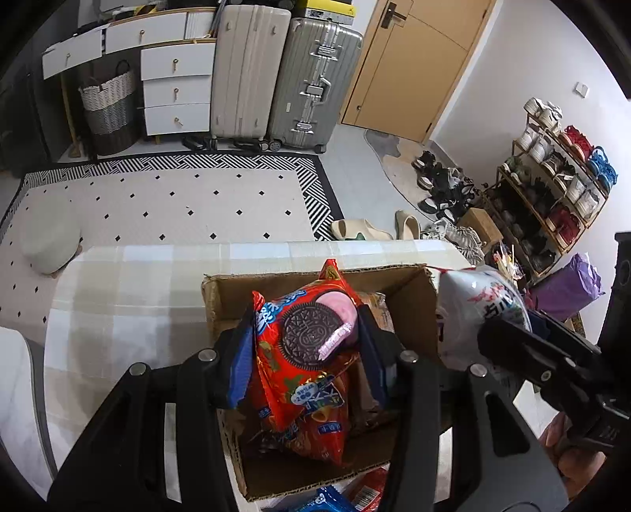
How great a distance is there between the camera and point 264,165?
1.251m

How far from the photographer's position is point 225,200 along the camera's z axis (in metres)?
1.038

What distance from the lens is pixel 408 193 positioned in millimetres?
1504

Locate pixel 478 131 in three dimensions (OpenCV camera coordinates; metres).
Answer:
(1.646, -1.141, 1.737)

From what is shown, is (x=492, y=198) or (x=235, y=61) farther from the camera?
(x=492, y=198)

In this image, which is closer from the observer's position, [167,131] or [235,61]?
[235,61]

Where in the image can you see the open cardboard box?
[229, 292]

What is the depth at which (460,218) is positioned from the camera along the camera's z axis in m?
1.434

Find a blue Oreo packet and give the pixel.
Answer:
(327,502)

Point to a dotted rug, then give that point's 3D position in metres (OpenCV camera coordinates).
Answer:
(170,205), at (-0.636, -0.192, 0.952)

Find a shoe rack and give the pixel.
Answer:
[560, 185]

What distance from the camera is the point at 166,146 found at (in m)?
1.222

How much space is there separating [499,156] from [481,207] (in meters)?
0.619

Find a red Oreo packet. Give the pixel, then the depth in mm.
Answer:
(306, 347), 93 mm

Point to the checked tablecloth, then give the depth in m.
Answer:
[130, 292], 0.259 m

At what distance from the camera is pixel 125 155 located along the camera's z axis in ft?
3.611

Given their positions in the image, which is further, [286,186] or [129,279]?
[286,186]

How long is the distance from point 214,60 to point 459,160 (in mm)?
2347

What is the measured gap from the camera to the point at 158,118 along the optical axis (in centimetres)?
106.0

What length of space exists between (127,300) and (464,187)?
2.194m

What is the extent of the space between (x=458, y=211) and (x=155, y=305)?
5.753 ft

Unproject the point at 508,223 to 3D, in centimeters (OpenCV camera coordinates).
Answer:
(140.5, -17.0, 129.1)

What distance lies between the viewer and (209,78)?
94.2 cm
